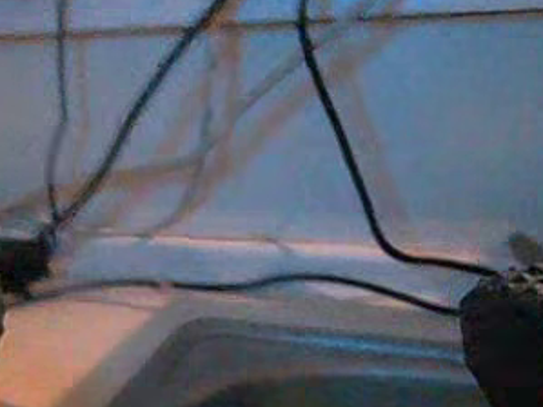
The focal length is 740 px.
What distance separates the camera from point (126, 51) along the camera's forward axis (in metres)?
0.520

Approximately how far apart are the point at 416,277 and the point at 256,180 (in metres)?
0.130

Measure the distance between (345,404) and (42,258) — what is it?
0.888 feet

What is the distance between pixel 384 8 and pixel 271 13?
7.1 centimetres

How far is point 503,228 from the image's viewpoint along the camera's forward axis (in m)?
0.490

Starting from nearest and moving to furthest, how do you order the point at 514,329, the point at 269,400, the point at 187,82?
the point at 514,329, the point at 269,400, the point at 187,82

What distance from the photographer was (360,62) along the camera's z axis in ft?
1.575

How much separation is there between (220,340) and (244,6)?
218 mm

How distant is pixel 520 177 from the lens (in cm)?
47.7

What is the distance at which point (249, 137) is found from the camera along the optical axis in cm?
51.8

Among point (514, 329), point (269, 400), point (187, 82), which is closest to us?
point (514, 329)

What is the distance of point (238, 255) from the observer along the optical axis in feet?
1.793

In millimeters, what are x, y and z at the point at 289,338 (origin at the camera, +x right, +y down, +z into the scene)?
(11, 89, 475)

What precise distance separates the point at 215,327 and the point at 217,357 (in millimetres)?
35

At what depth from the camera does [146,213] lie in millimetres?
569

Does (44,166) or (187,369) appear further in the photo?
(44,166)

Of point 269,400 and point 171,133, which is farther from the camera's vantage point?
point 171,133

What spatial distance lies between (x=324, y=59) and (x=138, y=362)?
0.230m

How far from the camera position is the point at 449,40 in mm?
464

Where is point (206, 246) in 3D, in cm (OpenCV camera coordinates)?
(-5.1, 3.3, 55.4)

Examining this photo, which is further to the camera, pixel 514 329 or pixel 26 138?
pixel 26 138

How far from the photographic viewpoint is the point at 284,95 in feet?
1.641

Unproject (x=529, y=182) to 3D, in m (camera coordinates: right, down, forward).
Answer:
(0.159, -0.012, 0.477)
